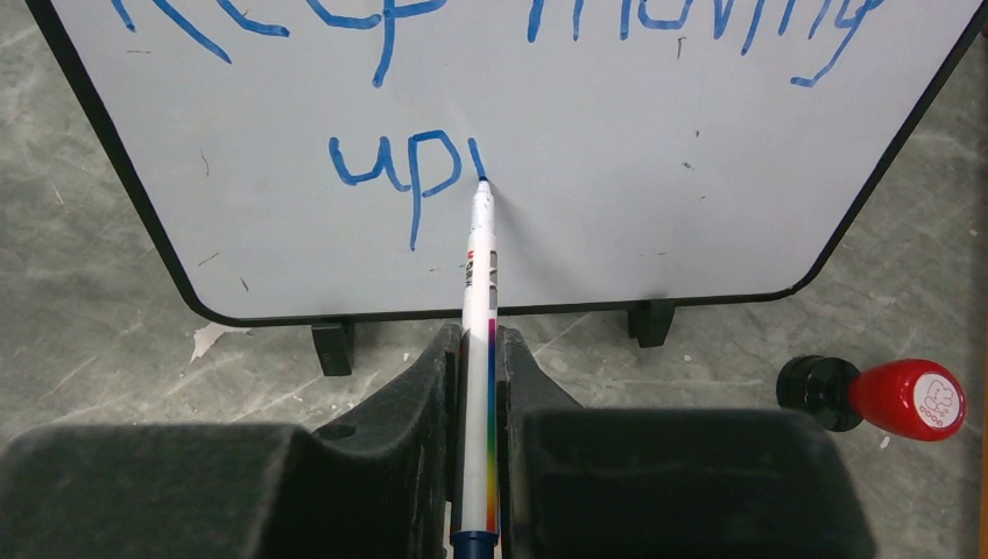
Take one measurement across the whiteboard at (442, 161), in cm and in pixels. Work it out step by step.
Real size ≈ 29.5 cm
Endpoints: (113, 161), (888, 161)
Size in pixels = 888 - 113 = 775 px
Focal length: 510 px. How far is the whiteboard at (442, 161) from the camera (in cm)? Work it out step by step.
Distance from the camera = focal length * real size / size in pixels = 510 * 29.5 / 775 = 19.4 cm
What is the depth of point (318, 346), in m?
0.230
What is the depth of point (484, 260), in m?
0.160
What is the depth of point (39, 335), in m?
0.238
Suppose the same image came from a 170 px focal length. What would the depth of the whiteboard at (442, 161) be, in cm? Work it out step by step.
Distance from the camera = focal length * real size / size in pixels = 170 * 29.5 / 775 = 6.5 cm
